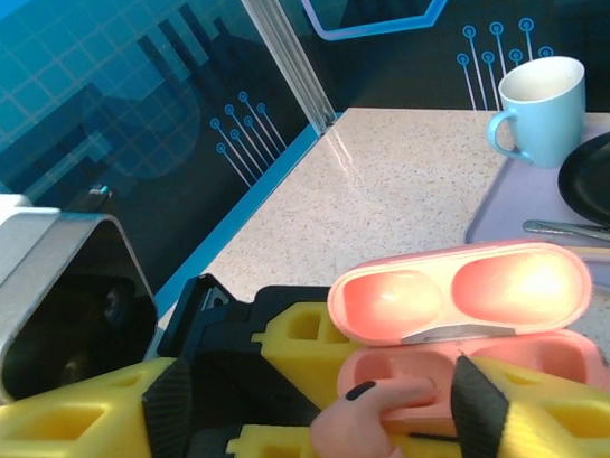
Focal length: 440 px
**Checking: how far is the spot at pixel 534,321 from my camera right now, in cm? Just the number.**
10

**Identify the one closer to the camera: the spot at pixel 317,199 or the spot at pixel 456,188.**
spot at pixel 456,188

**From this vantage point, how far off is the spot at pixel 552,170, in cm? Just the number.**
50

